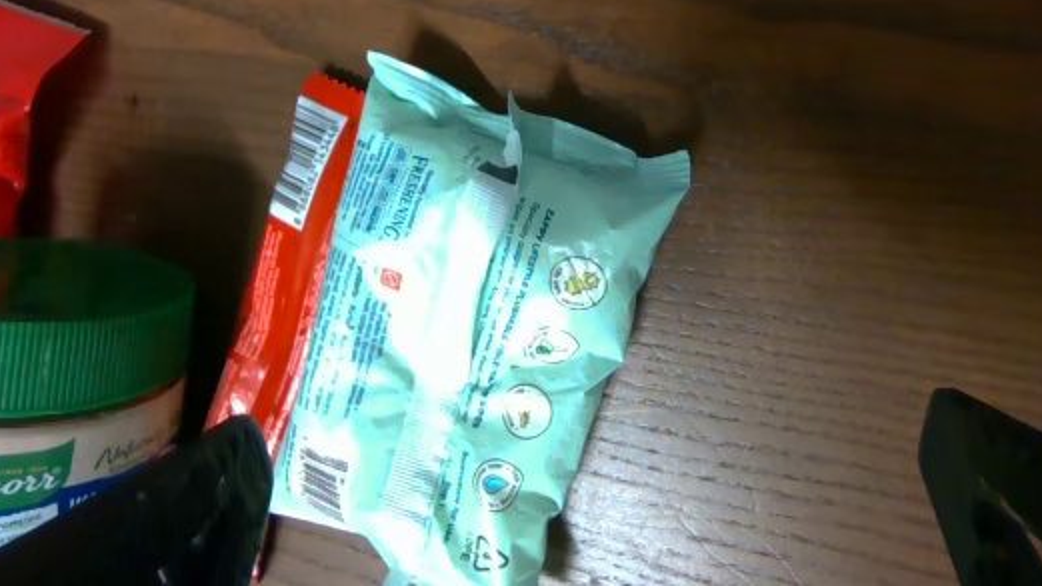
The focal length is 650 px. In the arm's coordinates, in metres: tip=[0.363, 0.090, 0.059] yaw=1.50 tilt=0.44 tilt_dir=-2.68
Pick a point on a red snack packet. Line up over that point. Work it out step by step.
Red snack packet: at (9, 43)
Where the gripper would land: (645, 349)
Gap right in the image ≈ -0.185 m
Gap up in the image ≈ 0.081 m
Image right, in the arm's axes = (cos(yaw), sin(yaw)) = (cos(1.50), sin(1.50)) = (0.071, 0.997)
Image up, in the arm's axes = (-sin(yaw), cos(yaw)) = (-0.997, 0.071)
Move = gap right * image right + gap up * image up = -0.185 * (0.071, 0.997) + 0.081 * (-0.997, 0.071) = (-0.094, -0.179) m
Target = tip + move = (0.363, 0.090) + (-0.094, -0.179) = (0.269, -0.089) m
Distance to move = sqrt((-0.094)^2 + (-0.179)^2) = 0.202 m
Lined up before moving (within 0.02 m)? 0.202 >= 0.02, so no
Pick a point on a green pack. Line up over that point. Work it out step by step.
Green pack: at (507, 213)
Where the gripper would land: (645, 349)
Gap right in the image ≈ -0.027 m
Gap up in the image ≈ 0.035 m
Image right, in the arm's axes = (cos(yaw), sin(yaw)) = (cos(1.50), sin(1.50)) = (0.071, 0.997)
Image up, in the arm's axes = (-sin(yaw), cos(yaw)) = (-0.997, 0.071)
Move = gap right * image right + gap up * image up = -0.027 * (0.071, 0.997) + 0.035 * (-0.997, 0.071) = (-0.037, -0.024) m
Target = tip + move = (0.363, 0.090) + (-0.037, -0.024) = (0.326, 0.066) m
Distance to move = sqrt((-0.037)^2 + (-0.024)^2) = 0.044 m
Lined up before moving (within 0.02 m)? 0.044 >= 0.02, so no
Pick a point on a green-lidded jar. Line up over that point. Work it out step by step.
Green-lidded jar: at (67, 309)
Where the gripper would land: (645, 349)
Gap right in the image ≈ -0.133 m
Gap up in the image ≈ 0.011 m
Image right, in the arm's axes = (cos(yaw), sin(yaw)) = (cos(1.50), sin(1.50)) = (0.071, 0.997)
Image up, in the arm's axes = (-sin(yaw), cos(yaw)) = (-0.997, 0.071)
Move = gap right * image right + gap up * image up = -0.133 * (0.071, 0.997) + 0.011 * (-0.997, 0.071) = (-0.020, -0.132) m
Target = tip + move = (0.363, 0.090) + (-0.020, -0.132) = (0.343, -0.042) m
Distance to move = sqrt((-0.020)^2 + (-0.132)^2) = 0.134 m
Lined up before moving (within 0.02 m)? 0.134 >= 0.02, so no
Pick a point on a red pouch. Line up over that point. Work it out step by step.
Red pouch: at (257, 393)
Where the gripper would land: (645, 349)
Gap right in the image ≈ -0.106 m
Gap up in the image ≈ -0.017 m
Image right, in the arm's axes = (cos(yaw), sin(yaw)) = (cos(1.50), sin(1.50)) = (0.071, 0.997)
Image up, in the arm's axes = (-sin(yaw), cos(yaw)) = (-0.997, 0.071)
Move = gap right * image right + gap up * image up = -0.106 * (0.071, 0.997) + (-0.017) * (-0.997, 0.071) = (0.009, -0.107) m
Target = tip + move = (0.363, 0.090) + (0.009, -0.107) = (0.372, -0.017) m
Distance to move = sqrt(0.009^2 + (-0.107)^2) = 0.107 m
Lined up before moving (within 0.02 m)? 0.107 >= 0.02, so no
